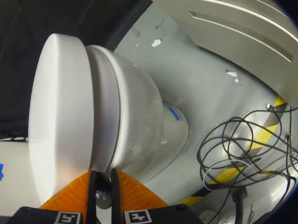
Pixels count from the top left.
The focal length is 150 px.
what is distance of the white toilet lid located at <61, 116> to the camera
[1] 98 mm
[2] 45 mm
[1]
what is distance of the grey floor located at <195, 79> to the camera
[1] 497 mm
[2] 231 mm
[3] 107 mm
[1]
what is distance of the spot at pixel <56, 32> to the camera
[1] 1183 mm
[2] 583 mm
[2]
